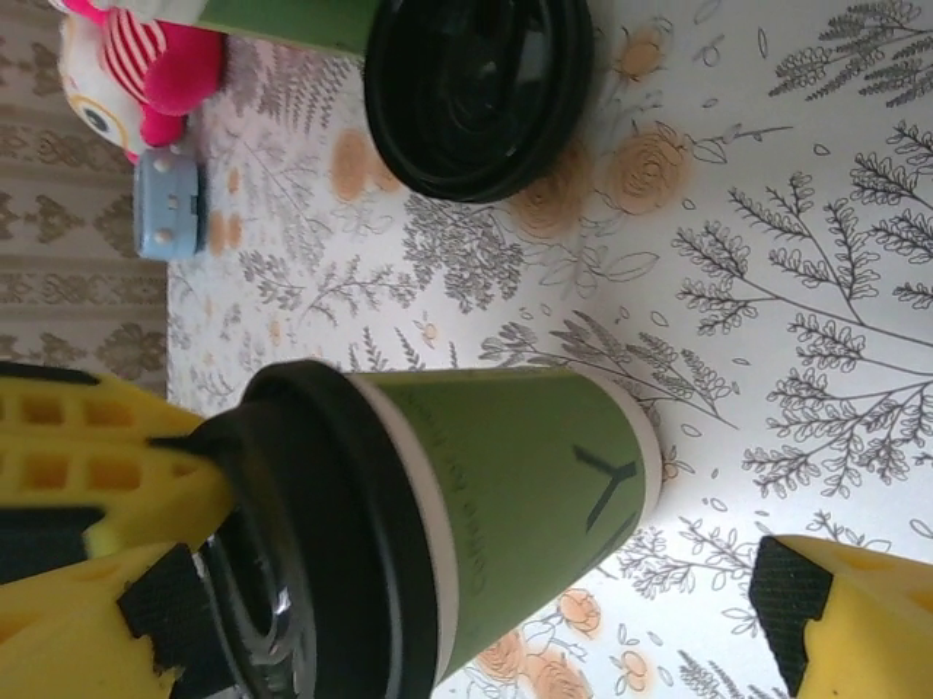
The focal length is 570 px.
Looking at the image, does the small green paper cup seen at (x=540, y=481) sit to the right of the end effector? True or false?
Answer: True
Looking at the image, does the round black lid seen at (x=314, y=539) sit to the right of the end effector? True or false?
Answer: False
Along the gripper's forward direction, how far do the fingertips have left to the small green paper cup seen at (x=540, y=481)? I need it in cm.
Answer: Around 3.8 centimetres to go.
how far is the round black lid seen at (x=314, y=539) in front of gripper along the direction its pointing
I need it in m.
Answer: Roughly 0.007 metres ahead of the tips.
